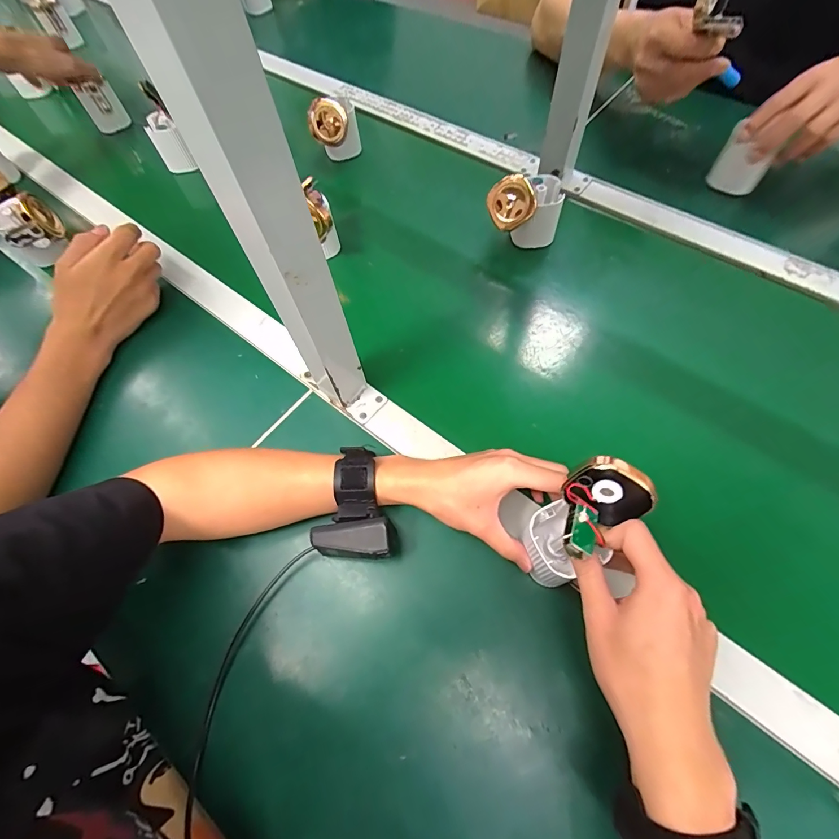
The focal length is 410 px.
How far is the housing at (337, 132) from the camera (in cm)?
60.9
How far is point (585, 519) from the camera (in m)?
0.28
